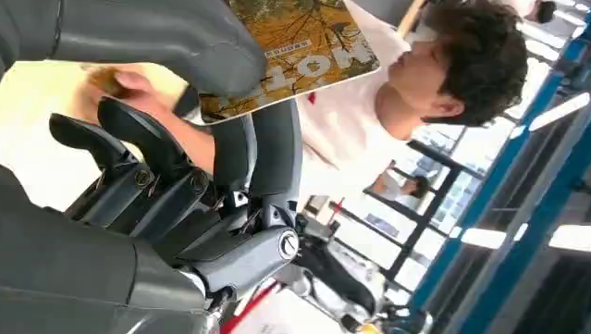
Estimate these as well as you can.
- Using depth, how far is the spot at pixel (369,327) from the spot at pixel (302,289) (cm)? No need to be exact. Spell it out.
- thirty-four centimetres
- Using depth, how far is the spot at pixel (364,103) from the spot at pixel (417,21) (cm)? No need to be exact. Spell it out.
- two hundred twenty-one centimetres
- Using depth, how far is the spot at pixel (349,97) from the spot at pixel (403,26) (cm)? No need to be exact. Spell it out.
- one hundred ninety-nine centimetres
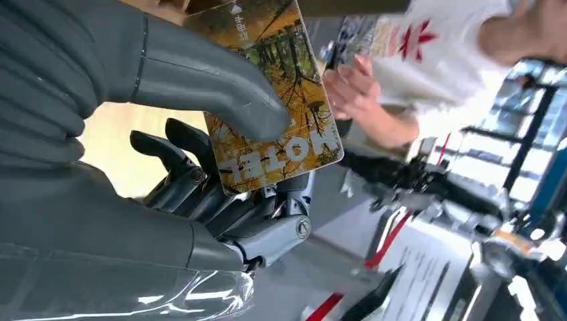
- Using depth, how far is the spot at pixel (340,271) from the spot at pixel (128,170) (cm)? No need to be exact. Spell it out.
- one hundred twenty-five centimetres
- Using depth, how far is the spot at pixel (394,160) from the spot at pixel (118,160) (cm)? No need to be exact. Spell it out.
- two hundred five centimetres
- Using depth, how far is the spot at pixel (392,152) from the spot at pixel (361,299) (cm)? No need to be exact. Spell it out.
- one hundred forty-seven centimetres
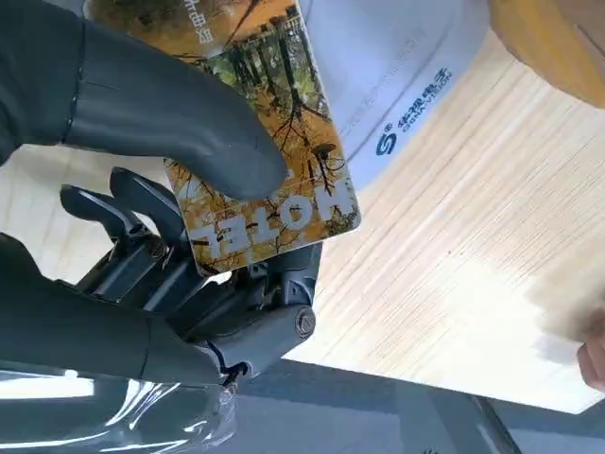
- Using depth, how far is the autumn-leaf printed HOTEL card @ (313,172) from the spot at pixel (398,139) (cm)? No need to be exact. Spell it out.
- eight centimetres
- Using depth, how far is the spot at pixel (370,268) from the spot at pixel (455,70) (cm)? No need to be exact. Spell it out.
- eleven centimetres
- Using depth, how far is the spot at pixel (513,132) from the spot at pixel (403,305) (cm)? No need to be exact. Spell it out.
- twelve centimetres
